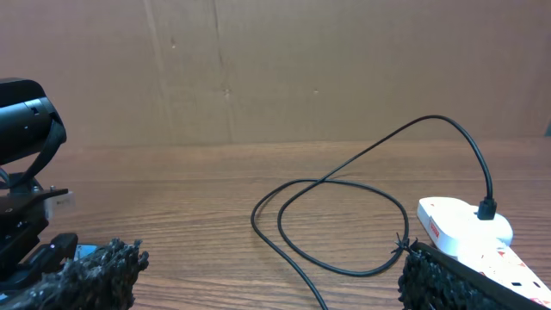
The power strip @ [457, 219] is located 0.308m from the end effector's fingertips.
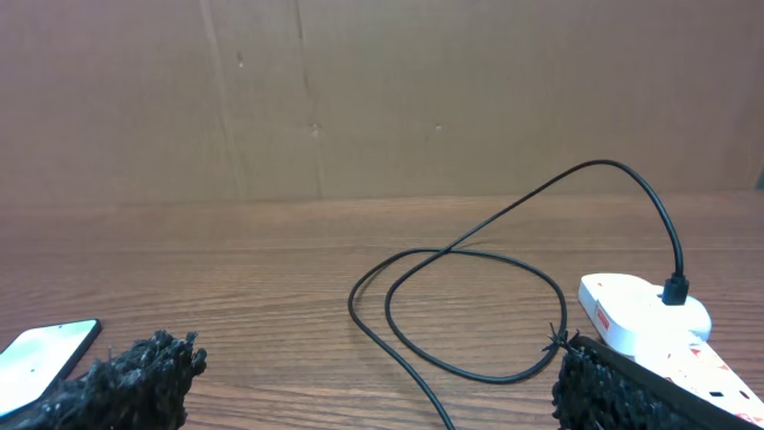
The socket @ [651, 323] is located 0.279m from the end effector's fingertips.
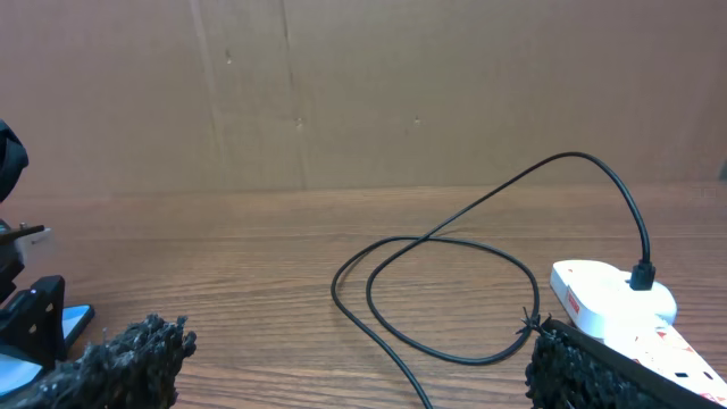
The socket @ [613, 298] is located 0.293m from the end effector's fingertips.
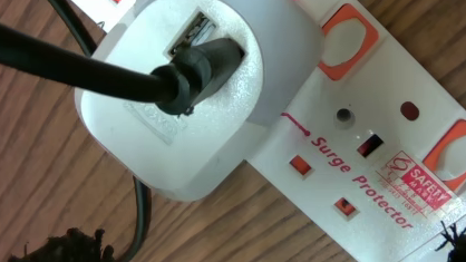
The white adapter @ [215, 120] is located 0.038m from the end effector's fingertips.
